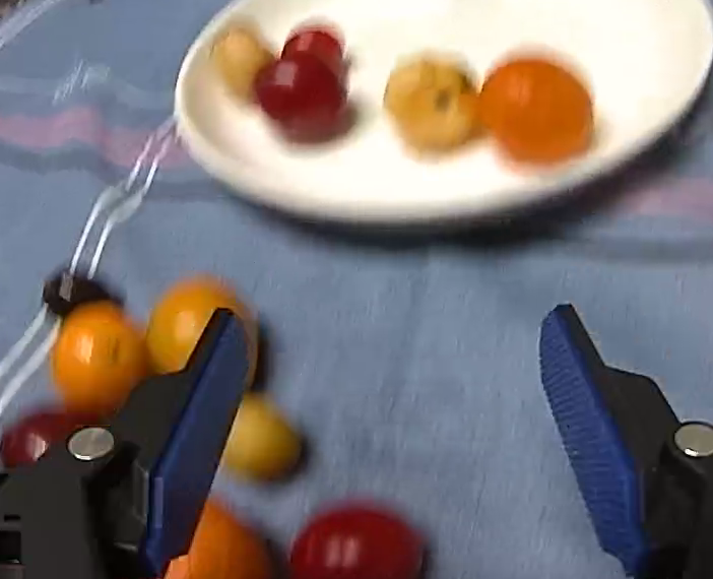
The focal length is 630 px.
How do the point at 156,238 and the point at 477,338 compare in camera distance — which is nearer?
the point at 477,338

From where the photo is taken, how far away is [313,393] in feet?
0.65

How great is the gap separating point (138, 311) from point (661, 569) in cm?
21.6

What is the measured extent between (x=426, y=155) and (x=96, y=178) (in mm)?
171

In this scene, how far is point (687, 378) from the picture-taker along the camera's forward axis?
163 mm

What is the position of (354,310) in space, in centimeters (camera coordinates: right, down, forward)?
(-0.1, 0.7, 21.3)

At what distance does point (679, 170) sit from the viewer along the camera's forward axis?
208mm

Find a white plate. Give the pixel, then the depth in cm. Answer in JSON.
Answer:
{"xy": [635, 66], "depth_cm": 25.0}

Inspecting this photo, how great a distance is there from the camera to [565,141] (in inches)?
8.27

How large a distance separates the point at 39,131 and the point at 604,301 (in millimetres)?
351

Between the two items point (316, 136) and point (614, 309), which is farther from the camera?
point (316, 136)

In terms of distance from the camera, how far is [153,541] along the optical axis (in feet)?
0.23

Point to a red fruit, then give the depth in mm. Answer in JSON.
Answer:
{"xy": [357, 556], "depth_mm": 139}

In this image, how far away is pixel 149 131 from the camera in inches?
12.79

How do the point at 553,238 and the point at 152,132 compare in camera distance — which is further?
the point at 152,132

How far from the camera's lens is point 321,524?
0.475ft

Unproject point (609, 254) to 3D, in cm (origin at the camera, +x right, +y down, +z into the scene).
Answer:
(8.4, -1.0, 19.6)

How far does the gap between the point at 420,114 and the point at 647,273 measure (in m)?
0.10

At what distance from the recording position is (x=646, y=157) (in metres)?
0.22
